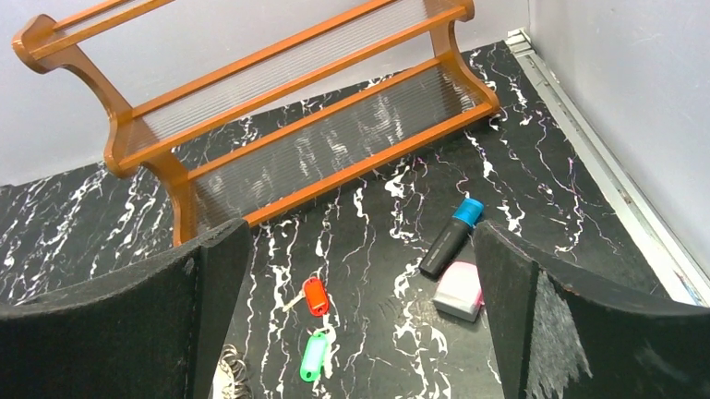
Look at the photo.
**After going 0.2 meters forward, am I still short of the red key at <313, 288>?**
no

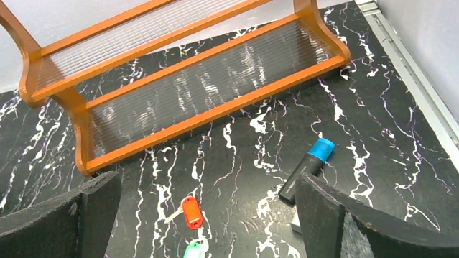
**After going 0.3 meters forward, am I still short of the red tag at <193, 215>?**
no

